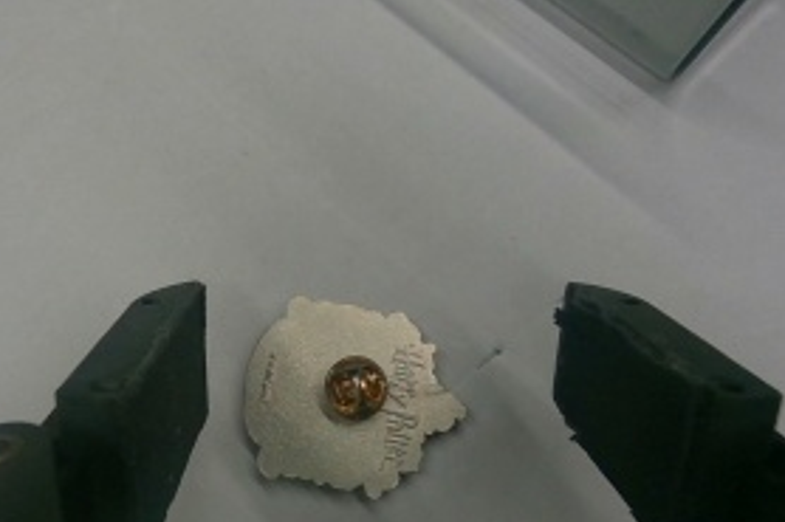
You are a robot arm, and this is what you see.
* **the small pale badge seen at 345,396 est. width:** 4.1 centimetres
